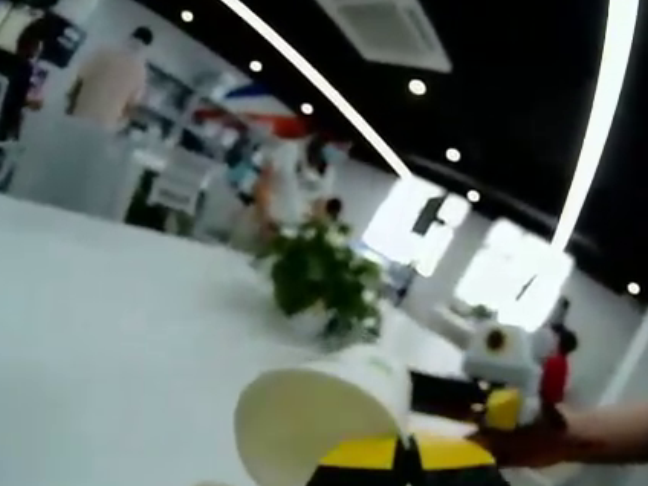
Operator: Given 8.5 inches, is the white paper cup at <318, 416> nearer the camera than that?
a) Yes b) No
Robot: a
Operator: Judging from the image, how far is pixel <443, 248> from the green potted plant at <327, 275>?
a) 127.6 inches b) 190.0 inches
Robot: b
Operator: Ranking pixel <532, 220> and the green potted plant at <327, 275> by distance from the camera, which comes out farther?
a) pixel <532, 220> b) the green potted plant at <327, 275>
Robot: a
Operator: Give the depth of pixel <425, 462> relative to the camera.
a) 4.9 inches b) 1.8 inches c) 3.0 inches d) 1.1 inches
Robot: c
